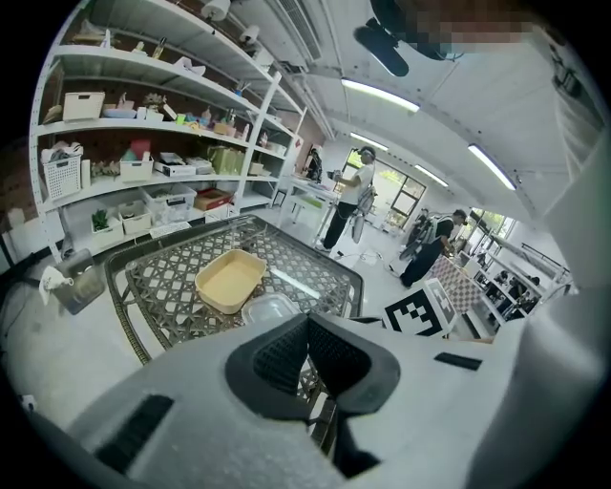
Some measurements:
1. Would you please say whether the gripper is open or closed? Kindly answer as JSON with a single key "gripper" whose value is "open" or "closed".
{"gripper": "open"}
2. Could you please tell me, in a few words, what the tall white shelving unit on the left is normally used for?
Storing and organising items
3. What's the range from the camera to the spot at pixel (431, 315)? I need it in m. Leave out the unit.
0.12
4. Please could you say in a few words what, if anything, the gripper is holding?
Nothing visible
